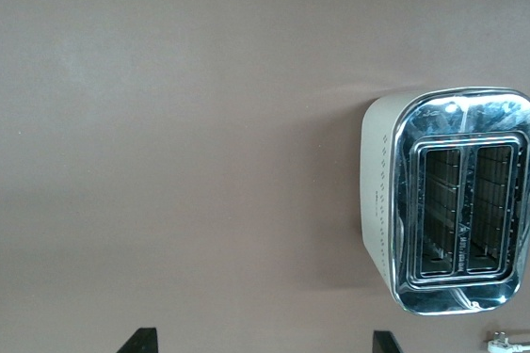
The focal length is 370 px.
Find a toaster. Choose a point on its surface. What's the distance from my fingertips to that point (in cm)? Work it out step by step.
Where the fingertips would meet: at (268, 338), depth ≈ 16.4 cm
Toaster: at (459, 215), depth ≈ 38.1 cm
Ahead = object depth − fingertip depth = 38.1 − 16.4 = 21.7 cm
Right of the fingertips ≈ 18.7 cm
Down from the fingertips ≈ -5.0 cm
Total distance = √(ahead² + right² + down²) = √(21.7² + 18.7² + (-5.0)²) = 29.1 cm
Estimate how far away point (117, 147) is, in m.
0.525
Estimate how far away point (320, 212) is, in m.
0.561
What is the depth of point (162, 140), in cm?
52.4
